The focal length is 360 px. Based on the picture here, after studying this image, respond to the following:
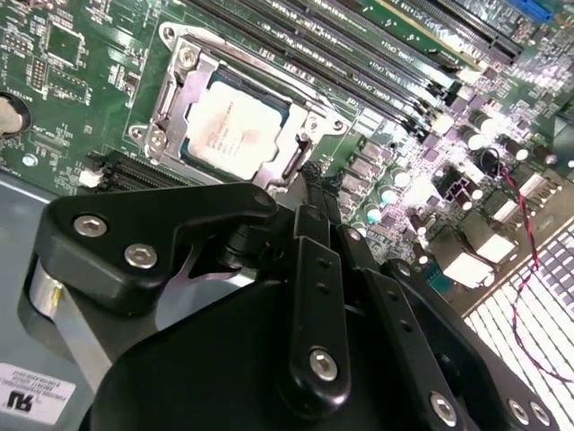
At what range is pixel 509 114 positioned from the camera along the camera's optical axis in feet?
0.594

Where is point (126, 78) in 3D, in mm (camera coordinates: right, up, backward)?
(-81, 69, -180)

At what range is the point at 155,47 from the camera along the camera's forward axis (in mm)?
172

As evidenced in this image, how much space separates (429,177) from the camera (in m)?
0.201

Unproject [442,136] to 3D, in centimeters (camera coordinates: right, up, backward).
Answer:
(8.3, 4.1, -18.8)

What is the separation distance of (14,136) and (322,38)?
0.175 metres

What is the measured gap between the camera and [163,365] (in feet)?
0.188

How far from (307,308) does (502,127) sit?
6.65 inches

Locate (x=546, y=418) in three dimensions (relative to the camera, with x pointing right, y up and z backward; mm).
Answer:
(58, -46, -79)

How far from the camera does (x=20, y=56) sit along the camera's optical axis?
17.7 cm

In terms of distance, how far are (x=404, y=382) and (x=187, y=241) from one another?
0.059 metres

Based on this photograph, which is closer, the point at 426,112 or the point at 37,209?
the point at 426,112

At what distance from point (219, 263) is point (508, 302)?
160mm

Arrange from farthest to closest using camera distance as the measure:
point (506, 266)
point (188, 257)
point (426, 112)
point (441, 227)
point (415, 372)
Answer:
point (441, 227) > point (506, 266) > point (426, 112) > point (188, 257) > point (415, 372)

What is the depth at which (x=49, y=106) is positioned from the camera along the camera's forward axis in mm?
189

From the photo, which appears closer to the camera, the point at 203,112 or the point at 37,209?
the point at 203,112

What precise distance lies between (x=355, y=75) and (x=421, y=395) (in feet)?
0.485

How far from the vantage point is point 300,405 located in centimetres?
5.9

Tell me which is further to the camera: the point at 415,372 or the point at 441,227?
the point at 441,227

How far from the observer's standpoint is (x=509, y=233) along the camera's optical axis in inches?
7.62

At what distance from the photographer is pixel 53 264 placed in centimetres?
6.8

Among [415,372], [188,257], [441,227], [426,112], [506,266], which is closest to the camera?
[415,372]
